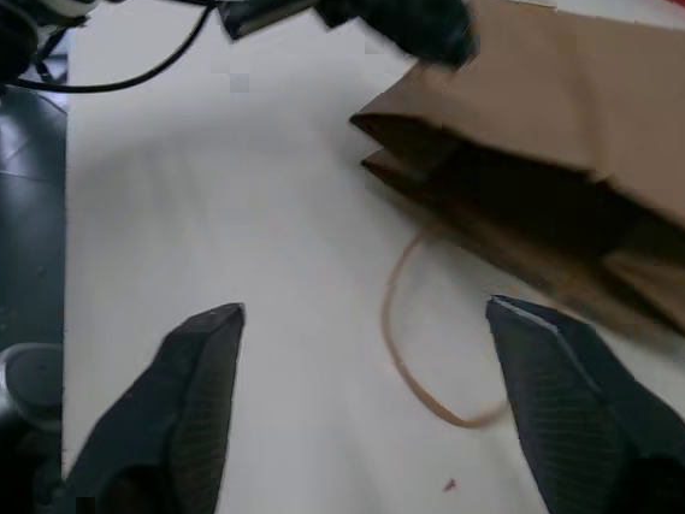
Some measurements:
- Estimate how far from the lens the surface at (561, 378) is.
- ~72 millimetres.
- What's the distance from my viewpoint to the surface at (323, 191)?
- ~336 millimetres.
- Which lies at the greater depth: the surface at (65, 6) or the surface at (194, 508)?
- The surface at (65, 6).
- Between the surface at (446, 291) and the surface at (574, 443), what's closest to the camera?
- The surface at (574, 443).
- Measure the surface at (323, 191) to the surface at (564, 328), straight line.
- ~269 millimetres.
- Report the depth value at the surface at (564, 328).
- ~78 millimetres.
